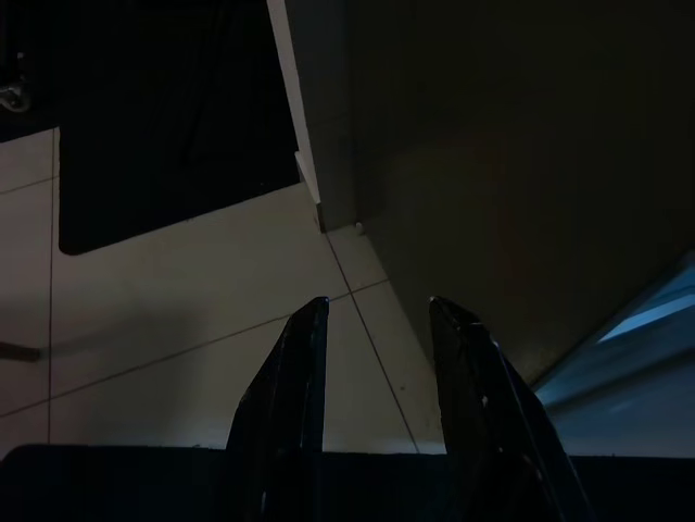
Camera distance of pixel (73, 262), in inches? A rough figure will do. 37 inches
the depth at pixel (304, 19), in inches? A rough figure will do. 23 inches
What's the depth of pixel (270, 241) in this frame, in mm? 950 millimetres
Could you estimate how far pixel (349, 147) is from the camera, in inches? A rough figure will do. 31 inches
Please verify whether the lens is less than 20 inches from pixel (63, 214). no
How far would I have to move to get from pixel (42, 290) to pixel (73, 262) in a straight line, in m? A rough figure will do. 0.08 metres
